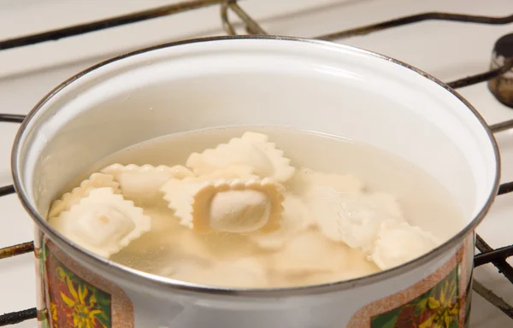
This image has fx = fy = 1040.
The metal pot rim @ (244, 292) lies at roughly 14.6 inches from the camera.
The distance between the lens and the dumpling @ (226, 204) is 19.1 inches.
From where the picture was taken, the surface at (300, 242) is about 19.7 inches away.
